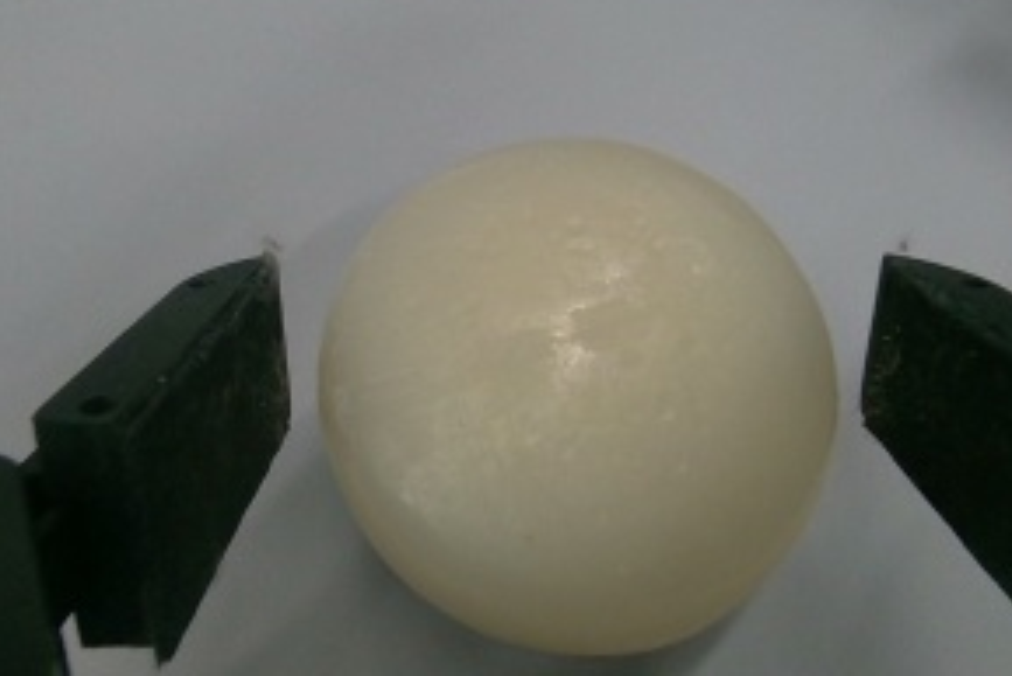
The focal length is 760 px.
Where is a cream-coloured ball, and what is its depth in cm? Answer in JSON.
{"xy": [583, 390], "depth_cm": 8.8}
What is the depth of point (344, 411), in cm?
9.1
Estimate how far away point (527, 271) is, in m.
0.095
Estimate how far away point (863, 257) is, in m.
0.141
